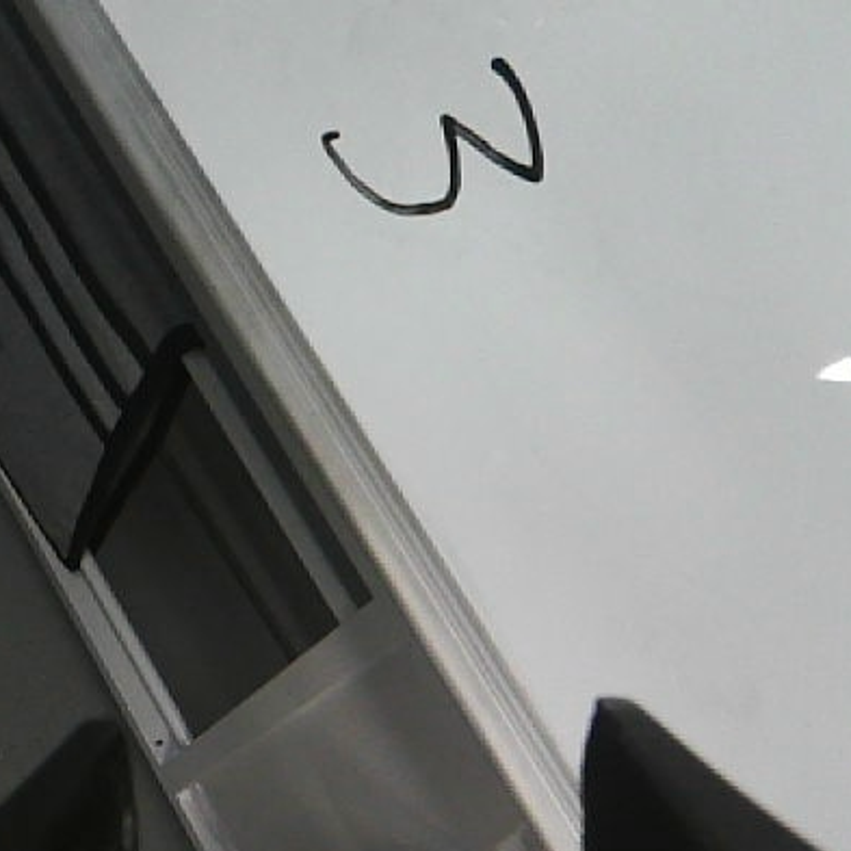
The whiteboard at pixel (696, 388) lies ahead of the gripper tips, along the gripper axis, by 17.4cm.
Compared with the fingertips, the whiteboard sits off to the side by 8.9cm to the right.
